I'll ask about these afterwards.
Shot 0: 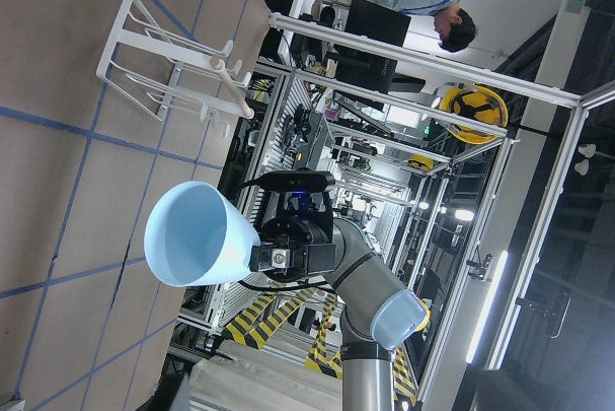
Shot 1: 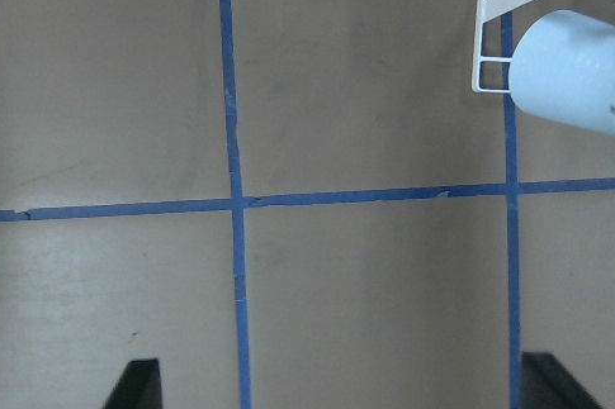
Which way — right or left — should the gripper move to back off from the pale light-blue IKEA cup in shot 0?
right
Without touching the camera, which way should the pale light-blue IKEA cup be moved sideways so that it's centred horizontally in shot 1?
left
